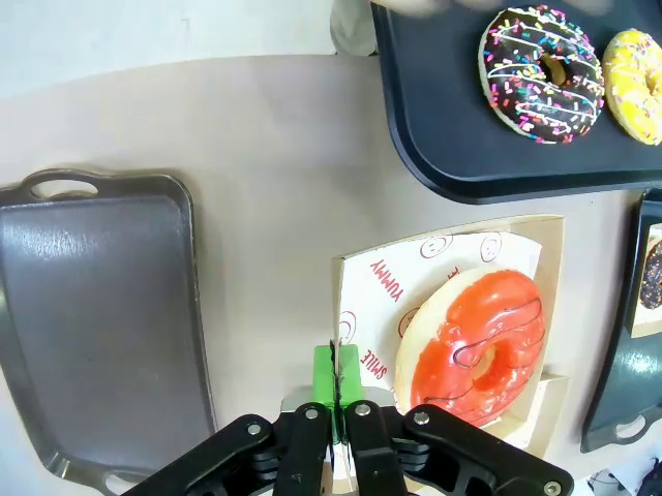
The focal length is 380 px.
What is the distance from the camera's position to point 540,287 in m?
0.185

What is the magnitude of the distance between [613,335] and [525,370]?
33.5 cm

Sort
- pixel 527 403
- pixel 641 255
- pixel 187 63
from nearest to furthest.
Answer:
pixel 527 403
pixel 187 63
pixel 641 255

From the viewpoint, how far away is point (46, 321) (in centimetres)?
32.5

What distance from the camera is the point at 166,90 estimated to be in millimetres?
293

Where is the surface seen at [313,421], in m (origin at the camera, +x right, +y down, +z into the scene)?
(-0.005, 0.048, 0.100)

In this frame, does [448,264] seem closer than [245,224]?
Yes

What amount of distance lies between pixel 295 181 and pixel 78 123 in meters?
0.225

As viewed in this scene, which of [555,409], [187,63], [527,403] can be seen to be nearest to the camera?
[527,403]

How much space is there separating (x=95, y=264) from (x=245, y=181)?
0.173 m

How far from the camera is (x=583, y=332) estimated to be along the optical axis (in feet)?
1.251

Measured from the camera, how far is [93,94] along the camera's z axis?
286 mm

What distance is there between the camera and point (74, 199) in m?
0.304

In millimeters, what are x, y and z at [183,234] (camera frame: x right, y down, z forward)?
(-132, -17, 320)

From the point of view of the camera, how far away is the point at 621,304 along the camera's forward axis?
0.363 m

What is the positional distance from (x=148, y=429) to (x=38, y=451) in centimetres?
20.9

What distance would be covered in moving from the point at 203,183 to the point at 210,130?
4.7 centimetres

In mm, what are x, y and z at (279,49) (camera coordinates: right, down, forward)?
(-159, -640, 1049)

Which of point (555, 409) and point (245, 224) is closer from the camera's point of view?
point (245, 224)

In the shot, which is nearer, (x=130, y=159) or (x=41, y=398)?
(x=130, y=159)

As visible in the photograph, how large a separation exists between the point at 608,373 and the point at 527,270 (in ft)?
1.170

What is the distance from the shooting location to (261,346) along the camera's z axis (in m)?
0.351

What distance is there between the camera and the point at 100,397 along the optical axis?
0.348 meters
